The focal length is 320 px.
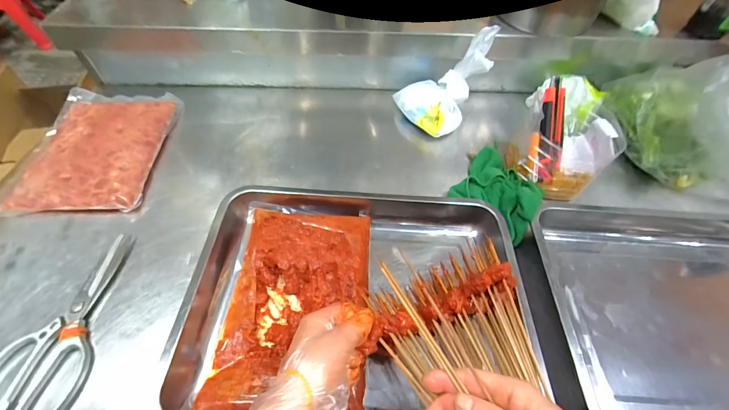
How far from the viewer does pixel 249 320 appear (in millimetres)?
382

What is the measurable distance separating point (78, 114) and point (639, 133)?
97.0 cm

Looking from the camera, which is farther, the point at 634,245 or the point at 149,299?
the point at 634,245

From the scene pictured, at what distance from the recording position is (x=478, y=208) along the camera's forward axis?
0.467 metres

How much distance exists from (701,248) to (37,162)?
103.3 cm

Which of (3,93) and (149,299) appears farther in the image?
(3,93)

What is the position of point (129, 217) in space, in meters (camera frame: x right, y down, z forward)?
(-0.359, 0.019, 0.496)

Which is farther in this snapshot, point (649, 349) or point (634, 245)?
point (634, 245)

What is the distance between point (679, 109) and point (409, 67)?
45.8cm

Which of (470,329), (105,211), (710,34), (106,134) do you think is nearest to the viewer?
(470,329)

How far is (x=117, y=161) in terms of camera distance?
0.507 m

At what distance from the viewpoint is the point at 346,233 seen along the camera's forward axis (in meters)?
0.437

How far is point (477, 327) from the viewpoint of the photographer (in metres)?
0.353

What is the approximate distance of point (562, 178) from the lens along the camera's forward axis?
20.72 inches

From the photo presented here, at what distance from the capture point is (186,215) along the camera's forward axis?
1.621 ft

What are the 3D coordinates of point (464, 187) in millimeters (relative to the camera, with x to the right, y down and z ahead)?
(155, -27, 504)

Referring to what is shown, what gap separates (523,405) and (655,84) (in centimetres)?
63.4

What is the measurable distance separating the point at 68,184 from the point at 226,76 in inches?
13.11

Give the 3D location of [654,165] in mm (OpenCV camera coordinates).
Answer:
(484, -66, 542)

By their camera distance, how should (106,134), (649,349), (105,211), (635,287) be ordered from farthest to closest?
(106,134)
(105,211)
(635,287)
(649,349)

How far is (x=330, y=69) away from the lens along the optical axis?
2.072 feet

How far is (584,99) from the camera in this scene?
1.933 ft

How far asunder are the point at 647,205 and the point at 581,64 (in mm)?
304
